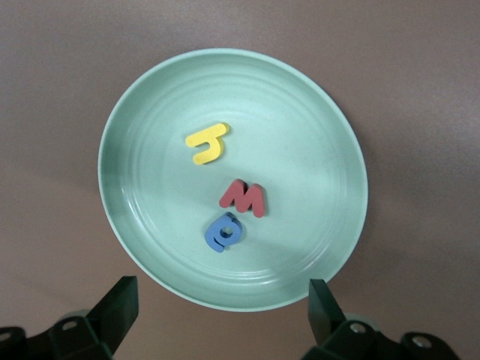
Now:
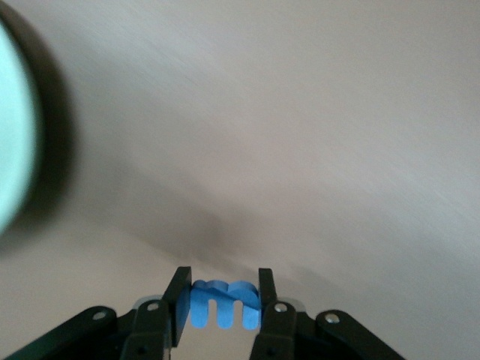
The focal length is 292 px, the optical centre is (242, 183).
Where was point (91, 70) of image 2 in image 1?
[394, 127]
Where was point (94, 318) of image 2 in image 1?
on the gripper
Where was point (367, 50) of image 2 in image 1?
out of view
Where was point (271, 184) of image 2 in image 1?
out of view
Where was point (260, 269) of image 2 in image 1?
on the gripper
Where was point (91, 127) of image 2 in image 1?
[391, 179]
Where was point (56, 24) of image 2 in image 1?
[358, 89]
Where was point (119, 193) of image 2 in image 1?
[418, 235]
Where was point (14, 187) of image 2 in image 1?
[348, 248]
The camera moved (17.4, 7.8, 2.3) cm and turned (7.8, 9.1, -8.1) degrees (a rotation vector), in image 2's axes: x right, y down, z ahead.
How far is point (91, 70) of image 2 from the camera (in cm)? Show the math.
Same point in image 1: (394, 127)
Lens distortion: small
Without the rotation = (394, 127) rotated by (-7.8, -9.1, 8.1) degrees = (341, 187)
Shift in x = 341 - 91 = 250 px
Pixels from centre = 341 - 242 = 99 px
Depth = (focal length * move right - pixels from centre * move ahead) / shift = (292 * 17.4 - 99 * 2.3) / 250 = (5080.8 - 227.7) / 250 = 4853.1 / 250 = 19.4 cm
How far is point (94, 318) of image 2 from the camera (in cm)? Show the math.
Same point in image 1: it moves with the camera, so can't triangulate
Depth by eye ~ 10.6 cm
